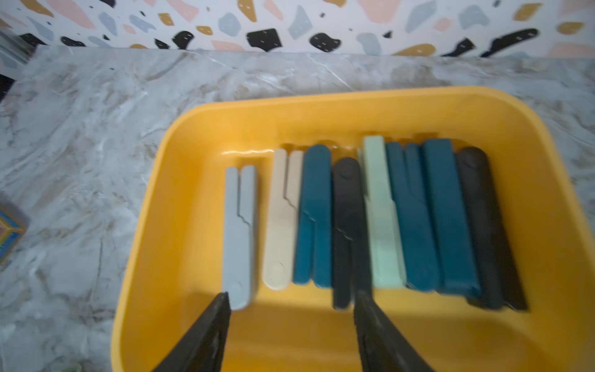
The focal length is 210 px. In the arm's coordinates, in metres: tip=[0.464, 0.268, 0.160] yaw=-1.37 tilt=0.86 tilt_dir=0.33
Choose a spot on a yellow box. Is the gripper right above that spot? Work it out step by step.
Yellow box: pixel (288, 334)
Spot straight below the gripper: (312, 288)
Gap right in the image ≈ -0.024 m
Gap up in the image ≈ -0.039 m
Image right, in the arm's axes = (cos(yaw), sin(yaw)) = (cos(-1.37), sin(-1.37)) = (0.199, -0.980)
Image up, in the arm's axes = (-sin(yaw), cos(yaw)) = (0.980, 0.199)
Move = gap right × image right + gap up × image up = -0.024 × (0.199, -0.980) + (-0.039) × (0.980, 0.199) = (-0.043, 0.016) m
Target = tip + move = (0.464, 0.268) + (-0.043, 0.016) = (0.421, 0.284) m
Length of the move = √((-0.043)² + 0.016²) = 0.046 m
Lined up (within 0.02 m)? 0.046 ≥ 0.02, so no
